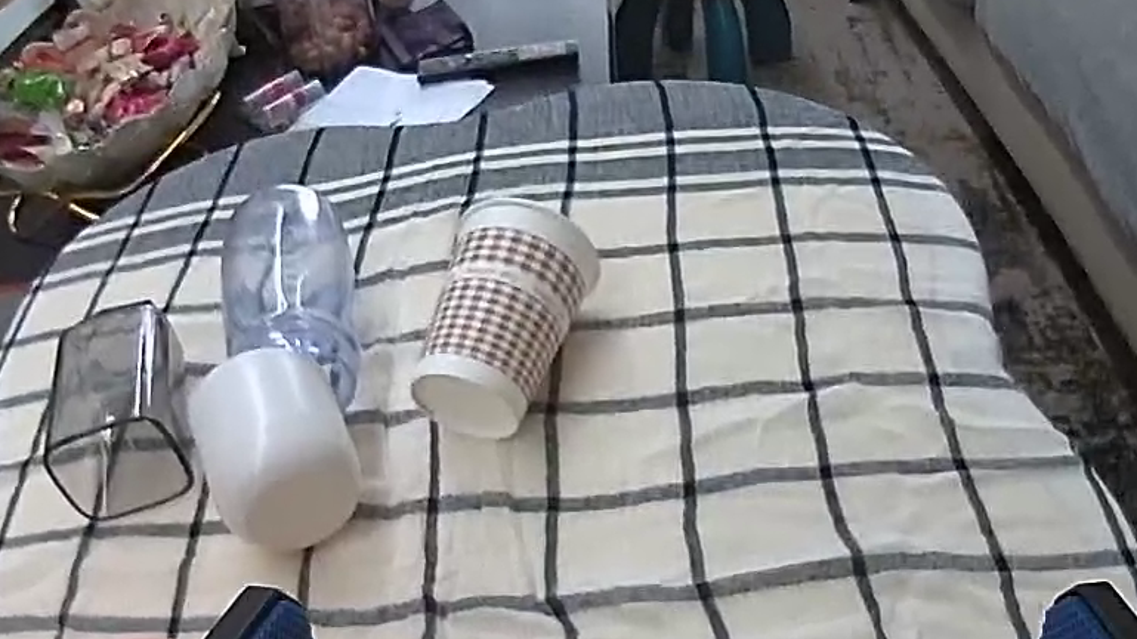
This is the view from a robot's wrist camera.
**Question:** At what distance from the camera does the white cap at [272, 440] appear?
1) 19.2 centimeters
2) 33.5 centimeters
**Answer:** 2

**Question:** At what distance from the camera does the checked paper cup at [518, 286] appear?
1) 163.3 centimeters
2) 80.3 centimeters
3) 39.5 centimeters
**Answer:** 3

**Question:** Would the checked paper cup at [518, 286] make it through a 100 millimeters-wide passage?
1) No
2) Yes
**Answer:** 2

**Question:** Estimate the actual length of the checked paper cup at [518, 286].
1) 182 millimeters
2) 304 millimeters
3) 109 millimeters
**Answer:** 3

